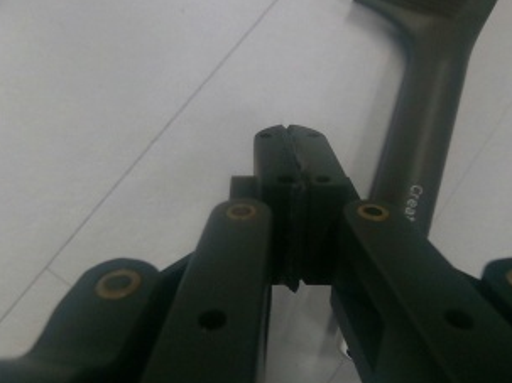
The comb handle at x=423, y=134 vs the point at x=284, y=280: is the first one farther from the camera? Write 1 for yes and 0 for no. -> 1
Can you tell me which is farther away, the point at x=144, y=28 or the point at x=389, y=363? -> The point at x=144, y=28 is the more distant one.
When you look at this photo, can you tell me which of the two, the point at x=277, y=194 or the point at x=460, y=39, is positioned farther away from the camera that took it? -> That would be the point at x=460, y=39.
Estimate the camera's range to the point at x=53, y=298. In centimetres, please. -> Depth: 11.1 cm.
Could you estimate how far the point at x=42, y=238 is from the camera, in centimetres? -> Around 11.2 cm.
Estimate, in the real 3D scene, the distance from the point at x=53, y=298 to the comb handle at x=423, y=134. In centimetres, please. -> Roughly 12.4 cm in a straight line.
